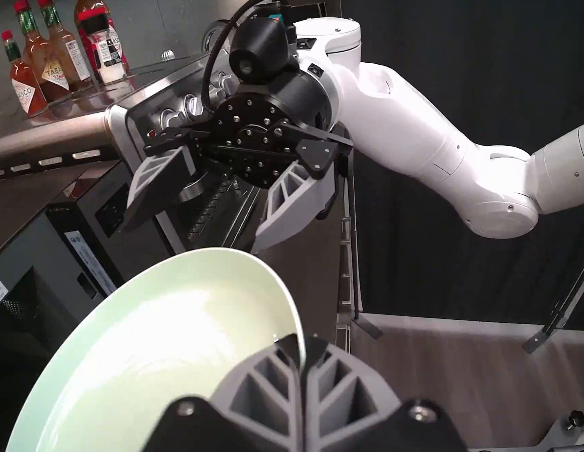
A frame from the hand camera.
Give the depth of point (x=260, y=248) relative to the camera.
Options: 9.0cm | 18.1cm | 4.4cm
18.1cm

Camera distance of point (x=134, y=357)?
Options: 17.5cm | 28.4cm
17.5cm

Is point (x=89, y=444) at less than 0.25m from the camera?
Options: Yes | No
Yes

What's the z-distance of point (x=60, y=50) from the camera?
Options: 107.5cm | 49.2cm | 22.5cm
49.2cm

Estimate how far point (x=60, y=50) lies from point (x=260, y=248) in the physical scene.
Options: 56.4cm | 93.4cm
56.4cm

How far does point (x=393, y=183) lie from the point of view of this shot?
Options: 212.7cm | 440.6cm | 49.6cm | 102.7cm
102.7cm

